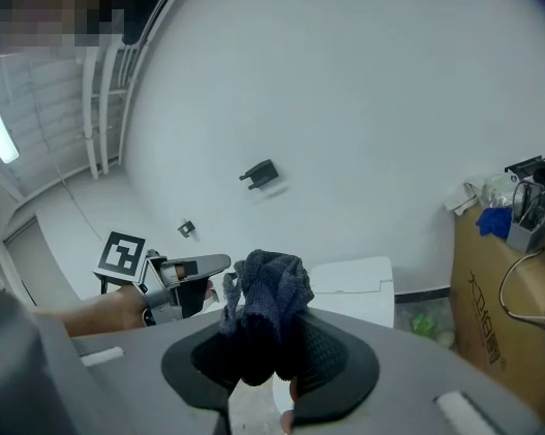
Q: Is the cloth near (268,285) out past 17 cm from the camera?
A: no
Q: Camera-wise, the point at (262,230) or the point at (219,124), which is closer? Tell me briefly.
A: Going with the point at (219,124).
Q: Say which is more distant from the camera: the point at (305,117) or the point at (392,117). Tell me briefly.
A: The point at (305,117).
